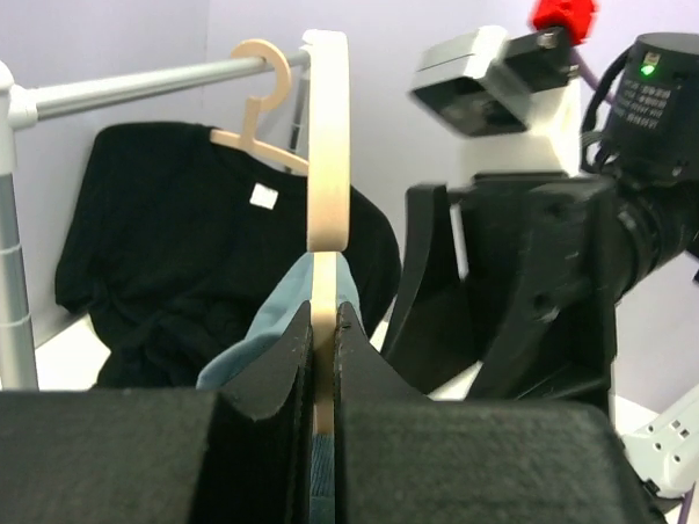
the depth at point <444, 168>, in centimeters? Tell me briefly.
From where the picture was taken, point <444, 168> is about 73.0 centimeters away.

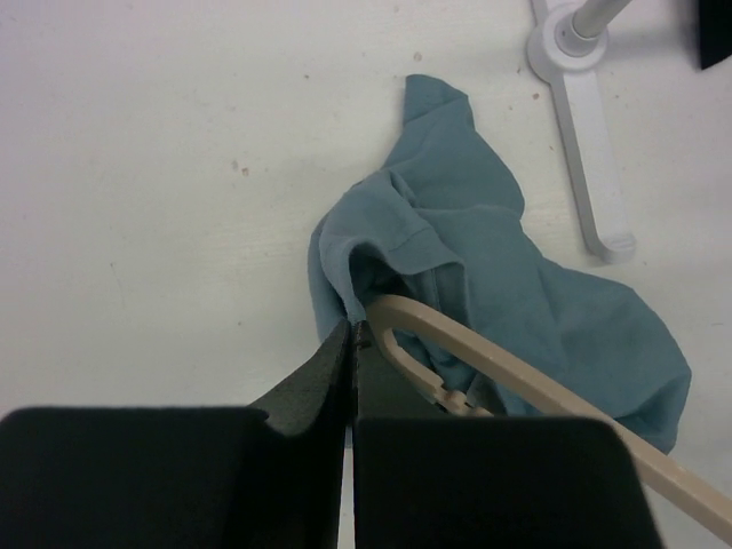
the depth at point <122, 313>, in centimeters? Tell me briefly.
From where the picture was taken, point <122, 313> is about 39.1 centimeters away.

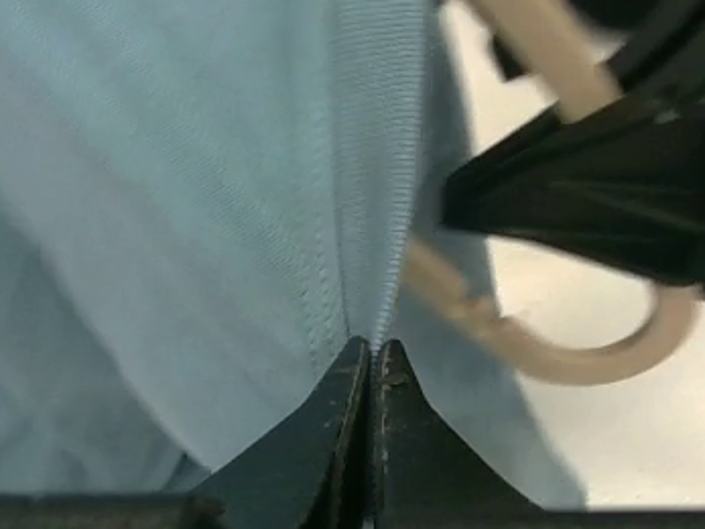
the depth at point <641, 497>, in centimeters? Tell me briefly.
From where the picture was taken, point <641, 497> is about 53.7 centimeters away.

